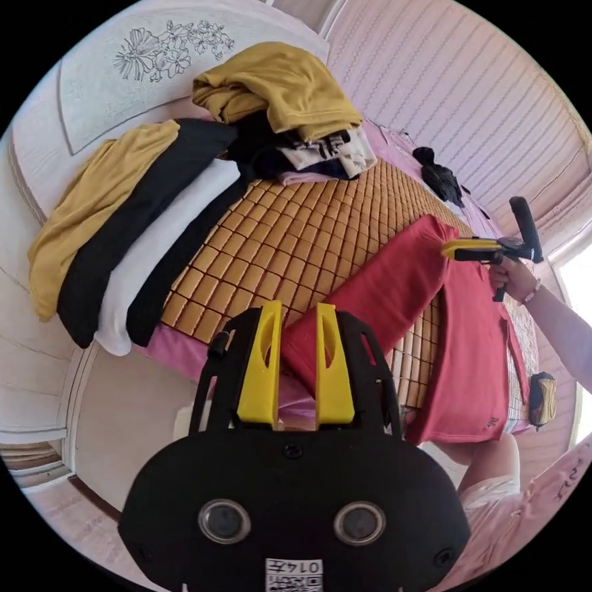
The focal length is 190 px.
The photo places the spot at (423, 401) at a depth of twenty-three centimetres.
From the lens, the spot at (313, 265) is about twenty-seven centimetres away.
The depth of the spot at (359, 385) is seven centimetres.
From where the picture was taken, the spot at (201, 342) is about nineteen centimetres away.
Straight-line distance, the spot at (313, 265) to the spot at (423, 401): twenty-eight centimetres.
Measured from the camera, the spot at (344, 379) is seven centimetres away.
